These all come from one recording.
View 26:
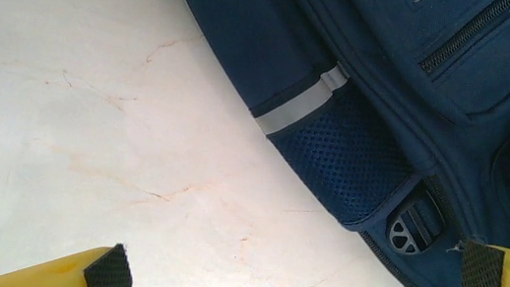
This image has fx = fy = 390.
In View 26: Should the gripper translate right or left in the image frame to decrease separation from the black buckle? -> Right
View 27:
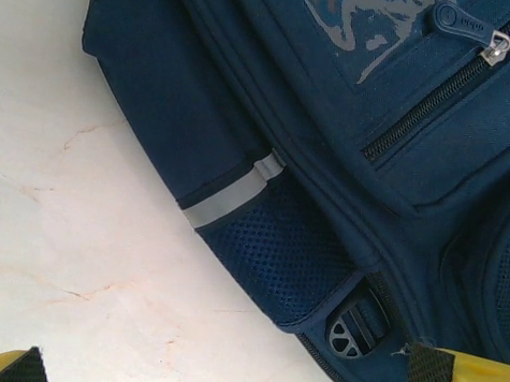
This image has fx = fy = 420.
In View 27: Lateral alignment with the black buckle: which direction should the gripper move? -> Right
